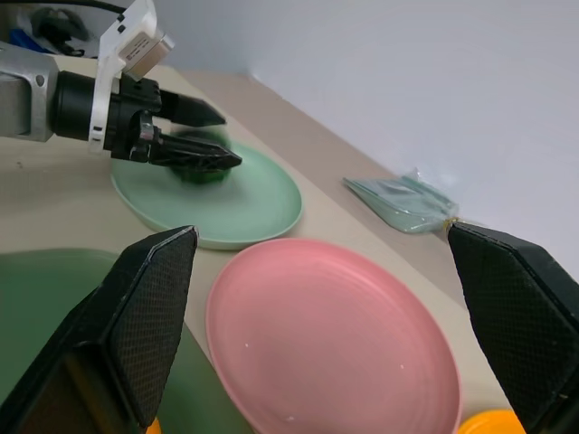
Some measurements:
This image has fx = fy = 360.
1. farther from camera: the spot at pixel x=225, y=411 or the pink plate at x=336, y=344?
The pink plate at x=336, y=344 is more distant.
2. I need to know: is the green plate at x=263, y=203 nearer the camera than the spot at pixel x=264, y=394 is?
No
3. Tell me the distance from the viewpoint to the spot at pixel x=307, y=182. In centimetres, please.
Estimated at 50 centimetres.
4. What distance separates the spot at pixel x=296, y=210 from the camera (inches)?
16 inches or so.
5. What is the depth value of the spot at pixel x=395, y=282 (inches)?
It's about 13 inches away.
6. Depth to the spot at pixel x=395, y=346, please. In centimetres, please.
Roughly 29 centimetres.
